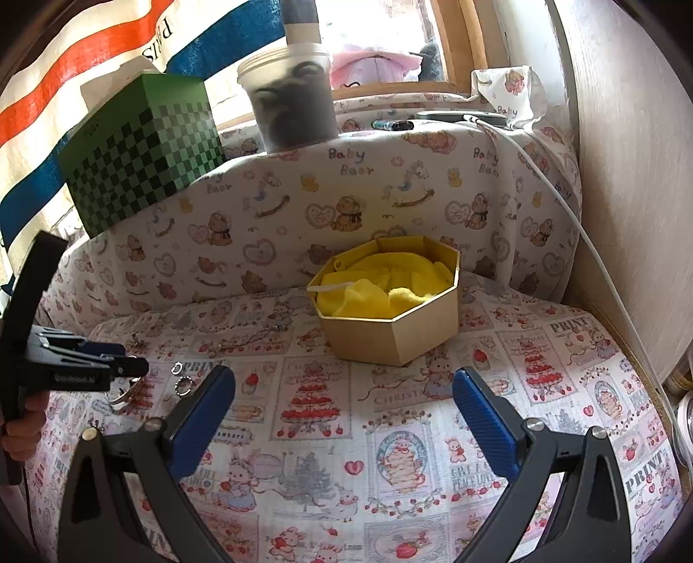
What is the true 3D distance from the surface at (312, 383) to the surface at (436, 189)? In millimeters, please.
Around 191 millimeters.
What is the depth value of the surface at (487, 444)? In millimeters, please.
Around 71 millimeters.
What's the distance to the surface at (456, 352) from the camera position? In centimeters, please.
Around 17.8 centimeters.
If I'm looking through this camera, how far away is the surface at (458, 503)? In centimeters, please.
Around 9.2 centimeters.
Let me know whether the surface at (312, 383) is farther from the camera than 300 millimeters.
No.
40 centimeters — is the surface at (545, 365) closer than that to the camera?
Yes.
